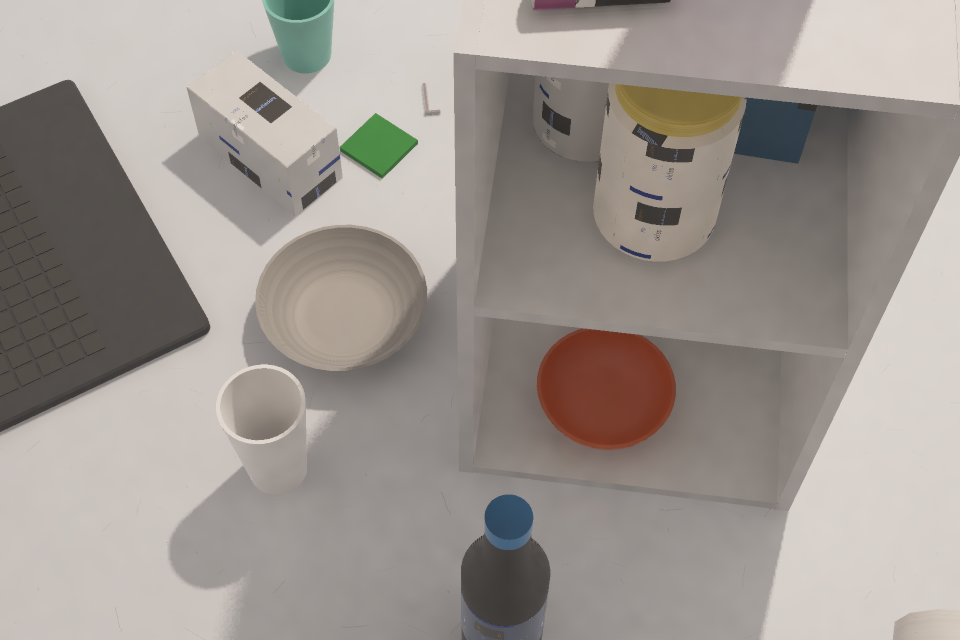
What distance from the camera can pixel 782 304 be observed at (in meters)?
0.934

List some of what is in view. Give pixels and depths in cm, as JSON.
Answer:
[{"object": "cup", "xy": [302, 36], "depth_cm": 130.5}, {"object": "bottle", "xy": [505, 576], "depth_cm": 92.3}]

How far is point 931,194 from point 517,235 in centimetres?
28.8

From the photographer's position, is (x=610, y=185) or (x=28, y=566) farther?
(x=28, y=566)

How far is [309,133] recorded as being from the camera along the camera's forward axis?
123.2 cm

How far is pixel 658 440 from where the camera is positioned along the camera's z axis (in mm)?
1154

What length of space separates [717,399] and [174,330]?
0.453 meters

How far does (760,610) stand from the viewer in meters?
1.094

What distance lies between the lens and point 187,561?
3.645 ft

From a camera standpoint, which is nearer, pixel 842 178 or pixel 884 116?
pixel 884 116

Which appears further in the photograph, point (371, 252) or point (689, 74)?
point (371, 252)

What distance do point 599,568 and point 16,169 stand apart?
2.055 feet

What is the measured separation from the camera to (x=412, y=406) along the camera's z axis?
1181mm

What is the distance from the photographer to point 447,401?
1.183 metres

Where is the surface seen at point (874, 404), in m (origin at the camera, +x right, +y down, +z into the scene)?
(0.324, 0.069, 1.184)

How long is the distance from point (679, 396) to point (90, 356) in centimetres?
48.5

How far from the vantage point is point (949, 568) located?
1.112 m

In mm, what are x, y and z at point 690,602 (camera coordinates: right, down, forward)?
(160, 215, 1097)
